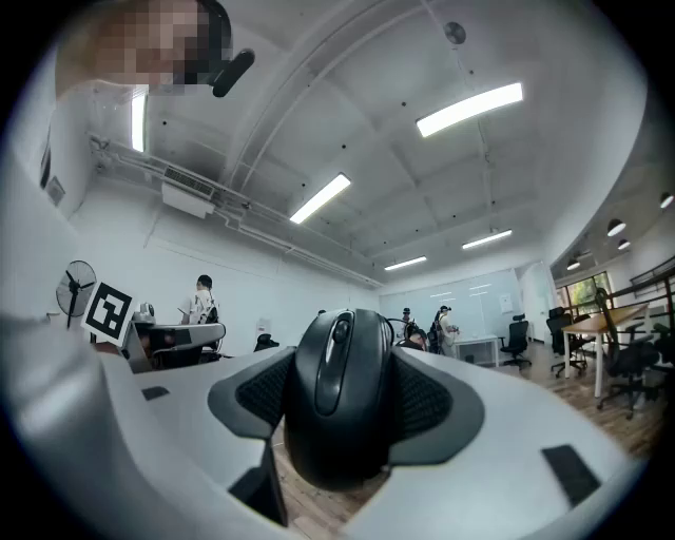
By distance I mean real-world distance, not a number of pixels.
Question: How far do you reckon the spot at pixel (x=418, y=174) is from the spot at pixel (x=328, y=263)? Use a full sentence.
Answer: Measured in 3D, the distance from the spot at pixel (x=418, y=174) to the spot at pixel (x=328, y=263) is 2.72 meters.

Question: What's the camera's distance to the spot at pixel (x=418, y=174)? Use a full sentence.
Answer: Seen from the camera, the spot at pixel (x=418, y=174) lies at a depth of 2.57 meters.

Question: Looking at this photo, would you say the spot at pixel (x=338, y=292) is nearer to the camera than the spot at pixel (x=199, y=216)?
Answer: No.

Question: Relative to the camera, is the spot at pixel (x=267, y=317) nearer than the spot at pixel (x=216, y=188)?
Answer: No.

Question: Figure out whether the spot at pixel (x=344, y=274) or the spot at pixel (x=328, y=263) is nearer the camera. Use a full sentence.
Answer: From the camera's viewpoint, the closer of the spot at pixel (x=328, y=263) and the spot at pixel (x=344, y=274) is the spot at pixel (x=328, y=263).

